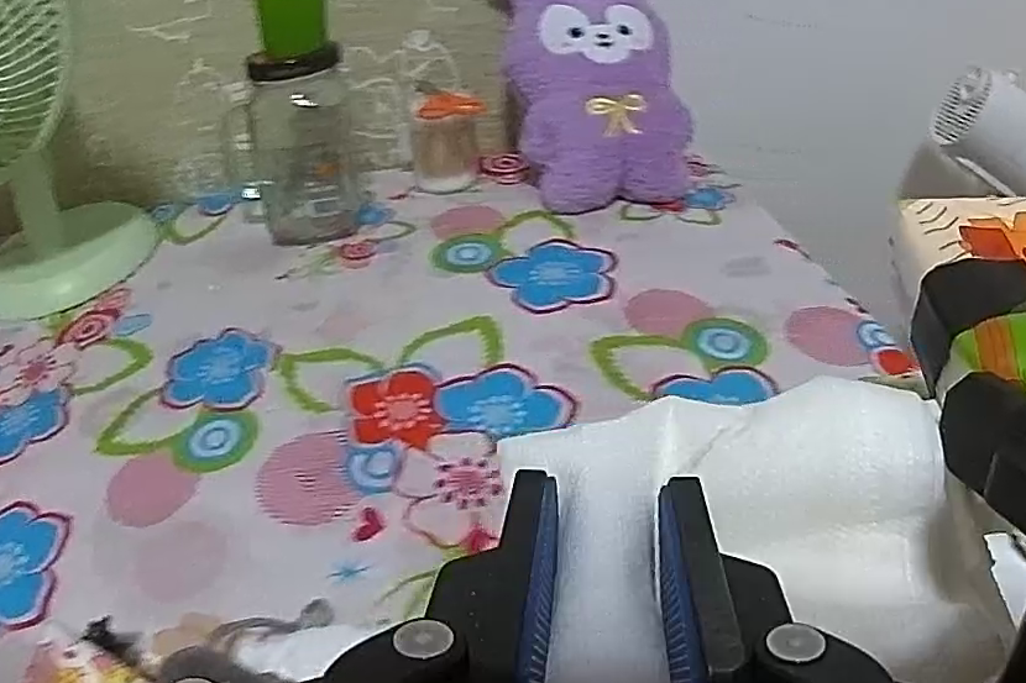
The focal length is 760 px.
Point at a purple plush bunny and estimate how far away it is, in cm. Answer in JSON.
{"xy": [601, 92], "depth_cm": 56.7}
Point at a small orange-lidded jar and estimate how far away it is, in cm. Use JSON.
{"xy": [446, 147], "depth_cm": 60.4}
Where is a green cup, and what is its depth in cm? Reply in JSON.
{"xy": [293, 22], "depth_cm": 47.6}
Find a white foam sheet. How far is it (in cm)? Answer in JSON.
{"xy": [790, 487], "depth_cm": 12.0}
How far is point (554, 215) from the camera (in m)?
0.578
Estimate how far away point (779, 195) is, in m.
0.811
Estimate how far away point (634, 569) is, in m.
0.112
